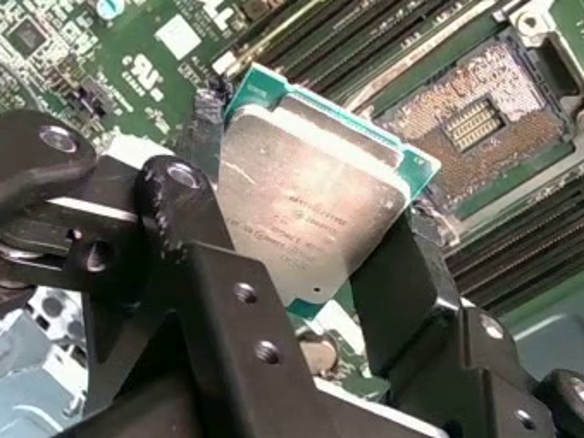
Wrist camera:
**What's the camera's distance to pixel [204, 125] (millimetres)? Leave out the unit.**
140

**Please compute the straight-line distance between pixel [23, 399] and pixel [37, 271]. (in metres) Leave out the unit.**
0.139

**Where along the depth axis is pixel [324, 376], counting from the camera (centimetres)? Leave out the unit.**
31.4

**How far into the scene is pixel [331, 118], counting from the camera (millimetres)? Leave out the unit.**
144

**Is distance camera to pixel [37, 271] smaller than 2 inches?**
No.

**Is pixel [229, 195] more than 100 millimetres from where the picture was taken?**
Yes.

